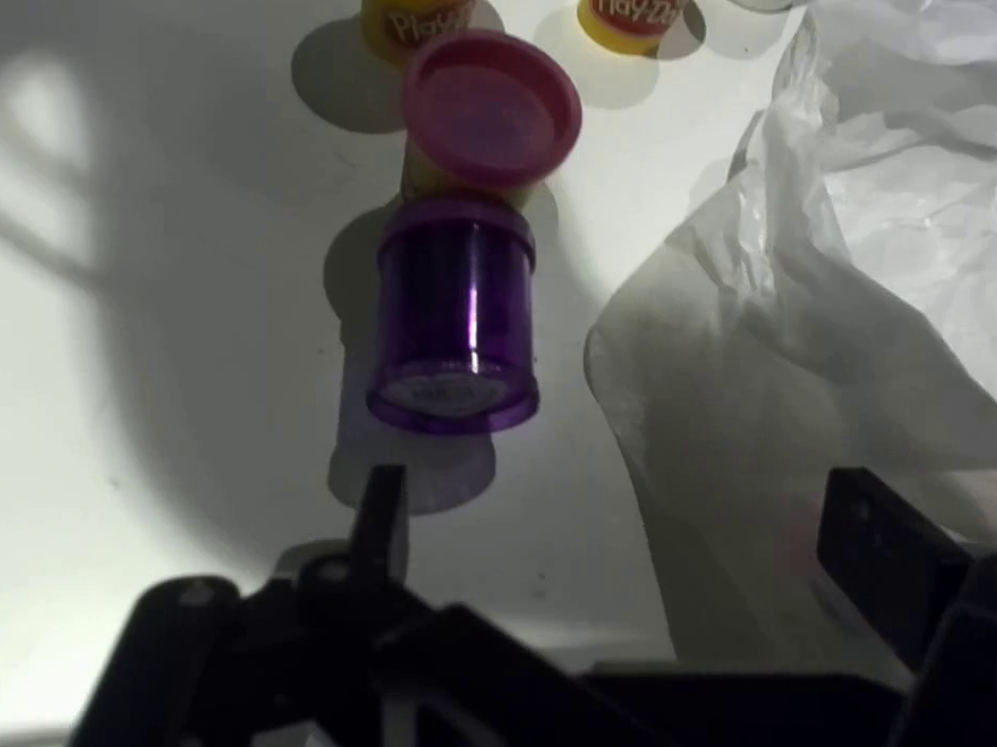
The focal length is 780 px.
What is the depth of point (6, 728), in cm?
17.8
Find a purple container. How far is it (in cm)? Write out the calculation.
Pixel: (452, 384)
Opposite edges: (452, 198), (452, 434)
Size in the image = 434 - 198 = 236 px
Real size ≈ 6.3 cm
Depth = focal length × real size / size in the image = 780 × 6.3 / 236 = 20.8 cm
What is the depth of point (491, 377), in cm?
19.1
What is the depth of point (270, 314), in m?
0.230
